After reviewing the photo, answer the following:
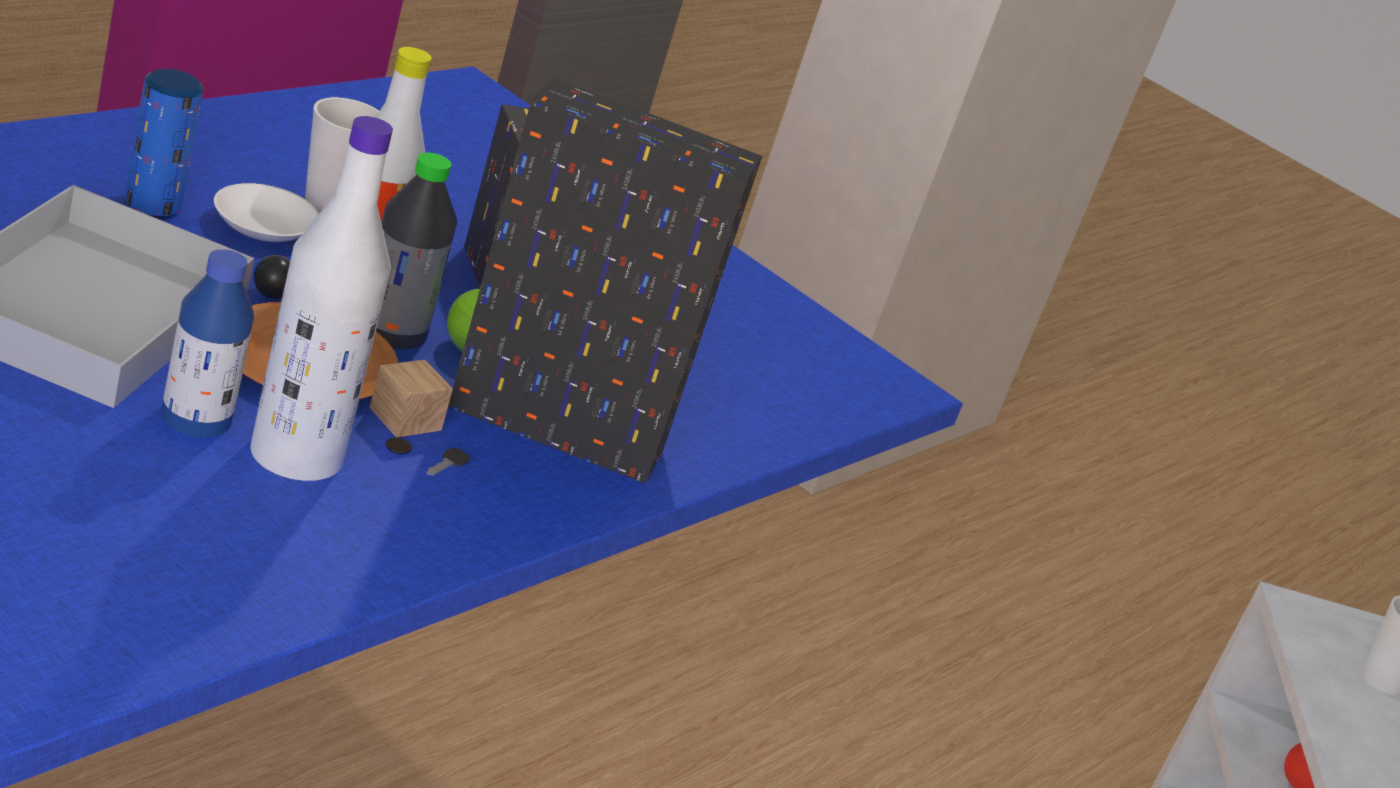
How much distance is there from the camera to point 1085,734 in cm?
327.3

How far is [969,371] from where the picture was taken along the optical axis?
3.849 metres

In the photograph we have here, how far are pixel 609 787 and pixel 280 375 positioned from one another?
1360 mm

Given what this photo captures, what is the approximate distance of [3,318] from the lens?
1655mm

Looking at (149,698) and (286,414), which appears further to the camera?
(286,414)

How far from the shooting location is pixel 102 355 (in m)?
1.718

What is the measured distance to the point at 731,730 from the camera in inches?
118.99

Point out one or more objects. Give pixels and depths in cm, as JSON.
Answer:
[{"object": "bottle", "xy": [209, 350], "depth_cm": 162.3}, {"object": "cube", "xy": [410, 398], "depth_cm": 172.9}]

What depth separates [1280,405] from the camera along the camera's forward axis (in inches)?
178.78

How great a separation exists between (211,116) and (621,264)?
2.157 ft

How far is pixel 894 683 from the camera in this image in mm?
3240

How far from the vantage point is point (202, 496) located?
1.600m

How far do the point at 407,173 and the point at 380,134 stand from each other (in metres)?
0.361

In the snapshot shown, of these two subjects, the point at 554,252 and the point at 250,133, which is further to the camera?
the point at 250,133

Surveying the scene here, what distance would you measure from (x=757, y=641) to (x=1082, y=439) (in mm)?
1165

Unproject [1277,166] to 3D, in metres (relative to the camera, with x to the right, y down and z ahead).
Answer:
(1.659, -0.654, 5.921)

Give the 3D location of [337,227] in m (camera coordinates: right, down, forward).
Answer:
(-0.274, -0.126, 1.559)

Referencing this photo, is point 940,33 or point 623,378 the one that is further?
point 940,33
